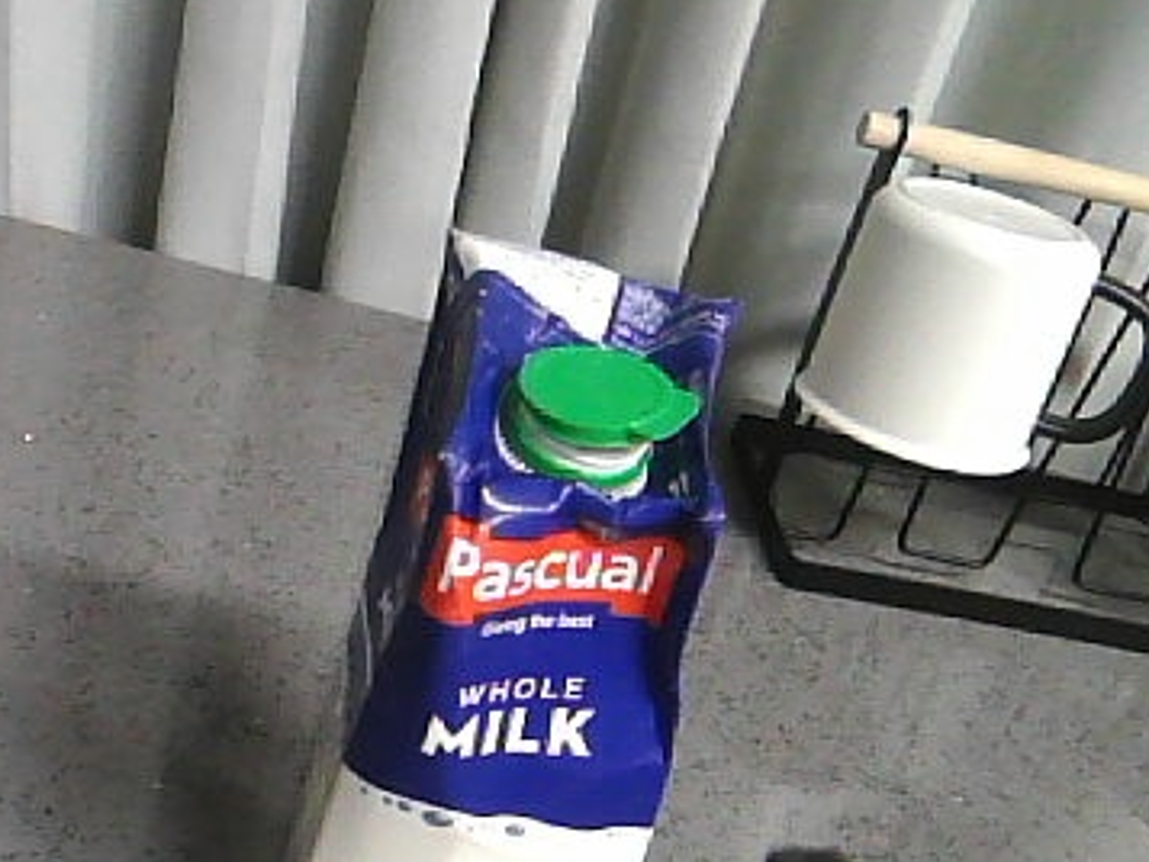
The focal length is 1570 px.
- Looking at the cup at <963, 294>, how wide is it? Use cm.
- approx. 12.8 centimetres
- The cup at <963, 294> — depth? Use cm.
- approx. 57.7 centimetres
